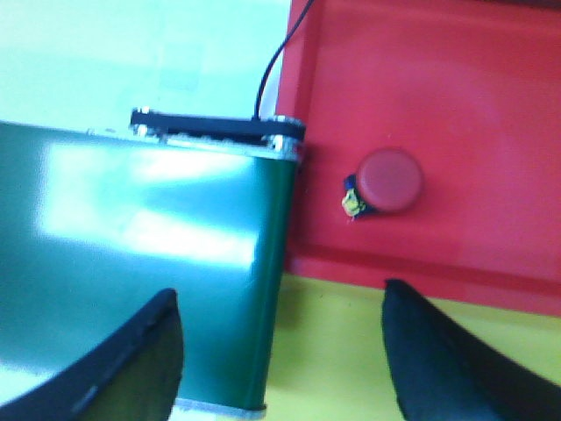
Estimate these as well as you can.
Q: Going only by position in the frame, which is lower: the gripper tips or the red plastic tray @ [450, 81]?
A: the gripper tips
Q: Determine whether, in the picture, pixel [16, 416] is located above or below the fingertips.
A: below
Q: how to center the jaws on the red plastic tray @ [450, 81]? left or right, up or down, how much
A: right: 128 mm, up: 40 mm
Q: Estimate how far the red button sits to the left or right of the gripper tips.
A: right: 60 mm
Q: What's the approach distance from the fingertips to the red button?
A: 137 mm
